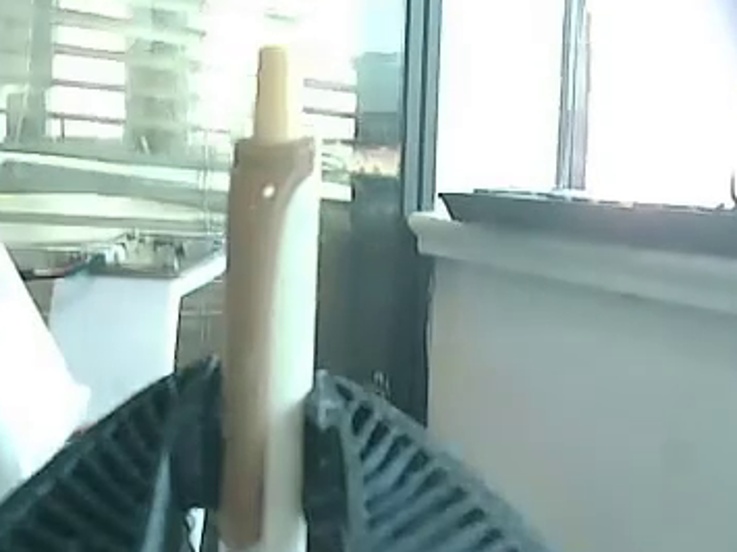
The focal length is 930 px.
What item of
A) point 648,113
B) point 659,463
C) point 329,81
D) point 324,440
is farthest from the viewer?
point 648,113

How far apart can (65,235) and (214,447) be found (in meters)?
0.555

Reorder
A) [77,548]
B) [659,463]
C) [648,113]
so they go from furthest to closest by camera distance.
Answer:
1. [648,113]
2. [659,463]
3. [77,548]

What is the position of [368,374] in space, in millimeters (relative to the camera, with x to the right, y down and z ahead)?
(0, 81, 784)

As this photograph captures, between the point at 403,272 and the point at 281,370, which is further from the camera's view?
the point at 403,272

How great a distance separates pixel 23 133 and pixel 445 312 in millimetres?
346

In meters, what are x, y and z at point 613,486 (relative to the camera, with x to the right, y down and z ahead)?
(0.157, 0.135, 0.624)

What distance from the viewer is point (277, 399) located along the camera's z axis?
0.398ft

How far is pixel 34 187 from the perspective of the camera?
0.623m

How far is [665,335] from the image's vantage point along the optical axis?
0.572 meters

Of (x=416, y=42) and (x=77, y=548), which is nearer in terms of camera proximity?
(x=77, y=548)

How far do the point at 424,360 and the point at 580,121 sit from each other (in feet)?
0.874

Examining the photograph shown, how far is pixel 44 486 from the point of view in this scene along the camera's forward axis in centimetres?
10.1

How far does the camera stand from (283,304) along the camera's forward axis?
0.393 ft

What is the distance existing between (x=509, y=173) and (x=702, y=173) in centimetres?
25.0

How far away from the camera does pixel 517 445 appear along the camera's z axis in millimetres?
695

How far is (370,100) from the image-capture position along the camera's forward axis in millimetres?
749

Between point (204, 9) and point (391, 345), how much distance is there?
310 millimetres

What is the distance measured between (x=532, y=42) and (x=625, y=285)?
33.9 cm

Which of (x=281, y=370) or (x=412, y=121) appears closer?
(x=281, y=370)

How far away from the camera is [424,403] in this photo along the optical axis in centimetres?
78.6

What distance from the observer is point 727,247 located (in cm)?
48.9

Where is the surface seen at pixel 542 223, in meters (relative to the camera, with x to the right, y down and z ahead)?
(0.110, -0.034, 0.596)
